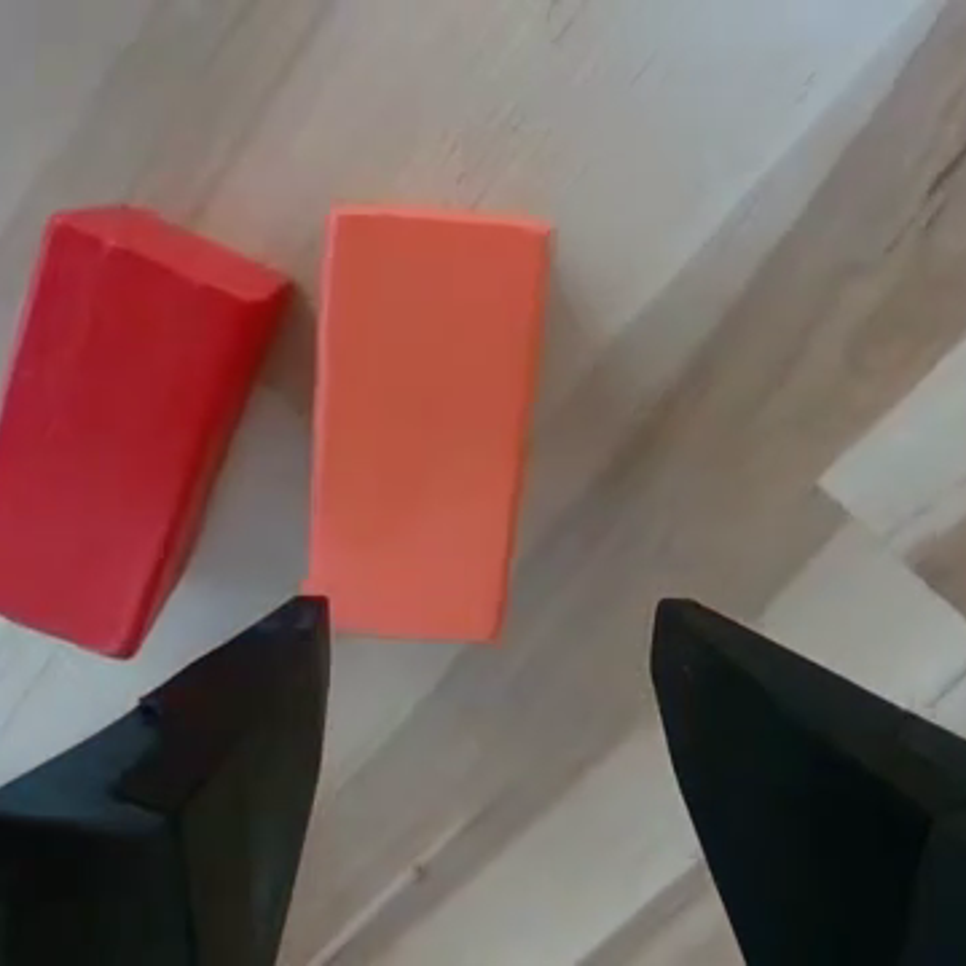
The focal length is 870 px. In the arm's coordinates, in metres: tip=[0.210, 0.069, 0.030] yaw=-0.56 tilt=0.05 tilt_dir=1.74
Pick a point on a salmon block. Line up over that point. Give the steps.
Salmon block: at (425, 422)
Where the gripper would land: (502, 592)
Gap right in the picture ≈ -0.011 m
Gap up in the picture ≈ 0.025 m
Picture right, in the arm's axes = (cos(yaw), sin(yaw)) = (cos(-0.56), sin(-0.56)) = (0.847, -0.531)
Picture up, in the arm's axes = (-sin(yaw), cos(yaw)) = (0.531, 0.847)
Move = gap right × picture right + gap up × picture up = -0.011 × (0.847, -0.531) + 0.025 × (0.531, 0.847) = (0.004, 0.027) m
Target = tip + move = (0.210, 0.069) + (0.004, 0.027) = (0.214, 0.096) m
Distance to move = √(0.004² + 0.027²) = 0.027 m
Lined up before moving (within 0.02 m)? 0.027 ≥ 0.02, so no
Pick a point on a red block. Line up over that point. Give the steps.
Red block: at (119, 430)
Where the gripper would land: (502, 592)
Gap right in the picture ≈ -0.051 m
Gap up in the picture ≈ 0.025 m
Picture right, in the arm's axes = (cos(yaw), sin(yaw)) = (cos(-0.56), sin(-0.56)) = (0.847, -0.531)
Picture up, in the arm's axes = (-sin(yaw), cos(yaw)) = (0.531, 0.847)
Move = gap right × picture right + gap up × picture up = -0.051 × (0.847, -0.531) + 0.025 × (0.531, 0.847) = (-0.030, 0.048) m
Target = tip + move = (0.210, 0.069) + (-0.030, 0.048) = (0.180, 0.117) m
Distance to move = √((-0.030)² + 0.048²) = 0.057 m
Lined up before moving (within 0.02 m)? 0.057 ≥ 0.02, so no
